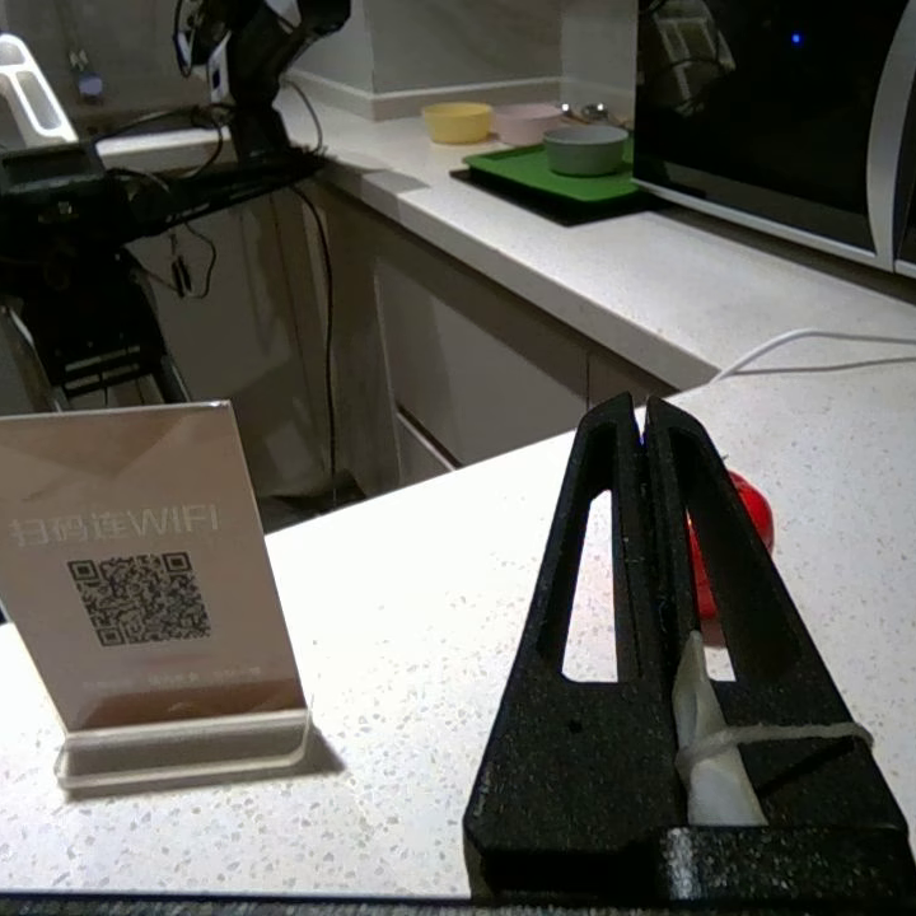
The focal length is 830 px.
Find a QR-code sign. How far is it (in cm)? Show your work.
Position in the image: (122, 587)
Opposite edges: (8, 623), (268, 556)
Span in pixels = √((268 - 8)² + (623 - 556)²) = 268 px
True span ≈ 10.1 cm
Distance from the camera = focal length × true span / span in pixels = 830 × 10.1 / 268 = 31.3 cm
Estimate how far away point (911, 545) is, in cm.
45.0
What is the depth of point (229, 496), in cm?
29.1
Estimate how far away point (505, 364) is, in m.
0.976
